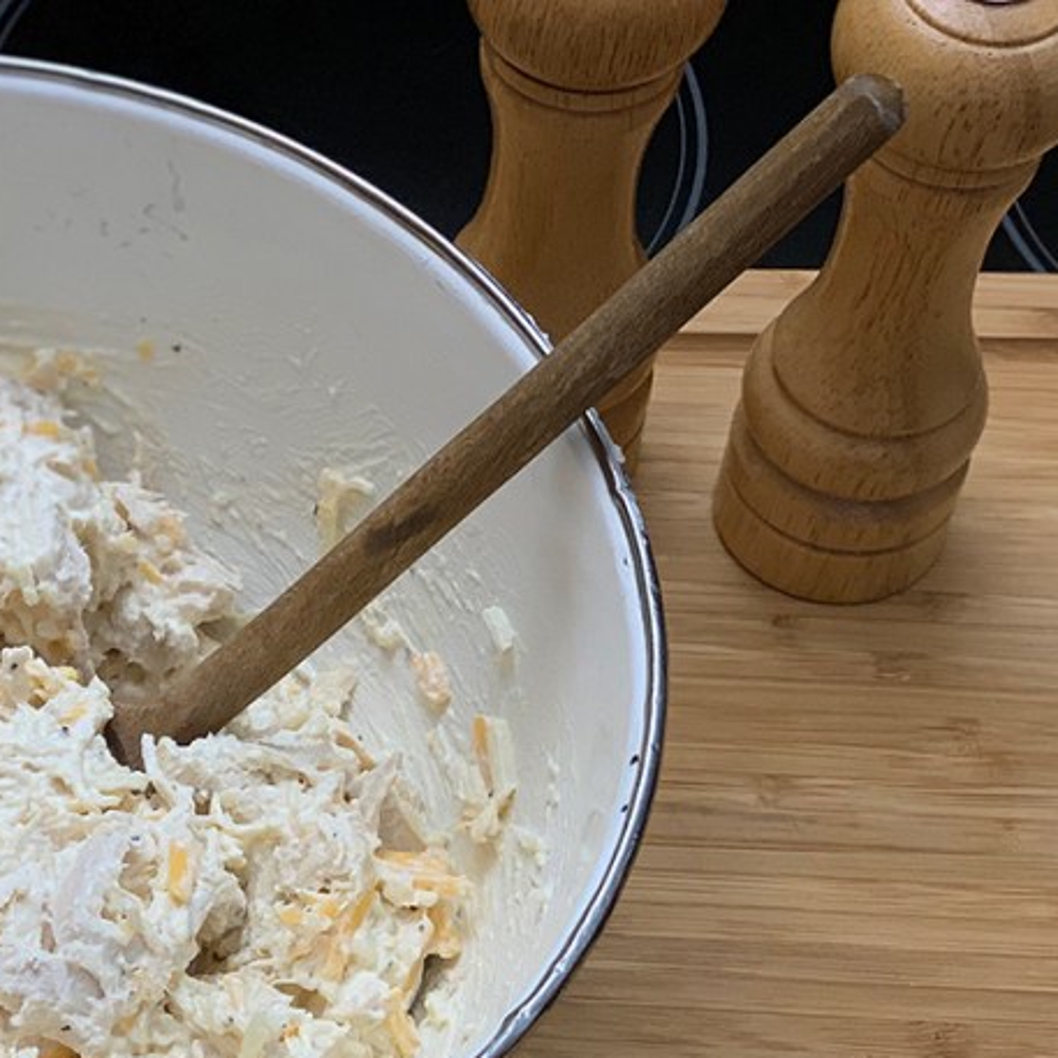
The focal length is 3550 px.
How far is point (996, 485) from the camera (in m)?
0.691
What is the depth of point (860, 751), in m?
0.661
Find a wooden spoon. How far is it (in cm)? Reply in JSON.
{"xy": [522, 415], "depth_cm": 57.6}
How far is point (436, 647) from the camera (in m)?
0.646
